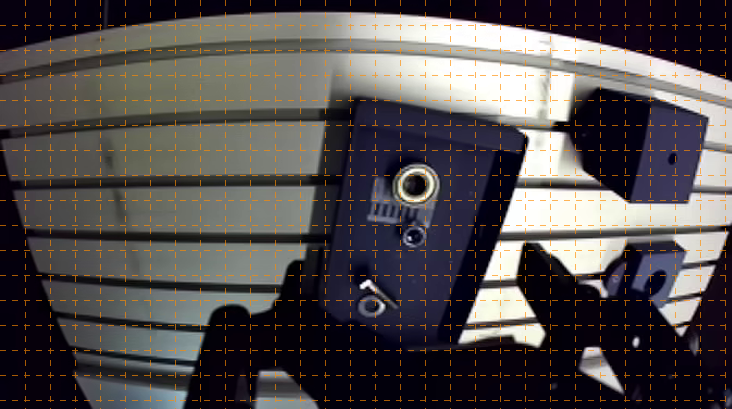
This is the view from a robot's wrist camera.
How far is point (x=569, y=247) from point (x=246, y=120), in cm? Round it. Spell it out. Thirty centimetres.
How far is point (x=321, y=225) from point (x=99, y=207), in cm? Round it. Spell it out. Nineteen centimetres.
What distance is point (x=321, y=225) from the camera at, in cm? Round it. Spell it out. Thirty-three centimetres.
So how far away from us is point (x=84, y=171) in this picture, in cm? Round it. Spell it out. Thirty centimetres.
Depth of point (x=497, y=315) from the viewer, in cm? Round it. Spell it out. Thirty-eight centimetres.
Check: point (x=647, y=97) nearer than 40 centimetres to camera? Yes.
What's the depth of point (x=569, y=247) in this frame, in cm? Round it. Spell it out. Thirty-five centimetres.
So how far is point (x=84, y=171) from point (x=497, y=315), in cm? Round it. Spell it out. Forty centimetres.
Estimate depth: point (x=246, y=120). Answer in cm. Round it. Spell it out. Thirty centimetres.
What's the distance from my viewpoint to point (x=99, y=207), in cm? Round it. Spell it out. Thirty-one centimetres.
